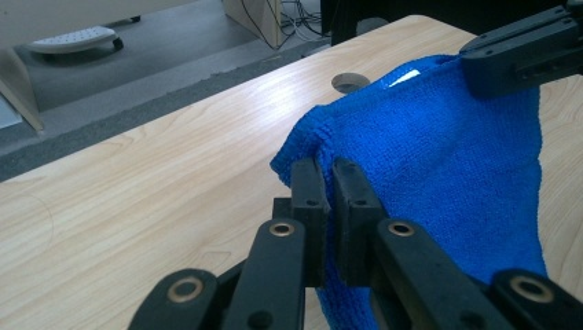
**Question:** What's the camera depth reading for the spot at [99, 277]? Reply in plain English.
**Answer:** Estimated at 21.4cm.

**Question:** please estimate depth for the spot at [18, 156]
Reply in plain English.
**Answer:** Depth: 108.6cm.

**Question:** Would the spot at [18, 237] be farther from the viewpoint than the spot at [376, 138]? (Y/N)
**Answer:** Y.

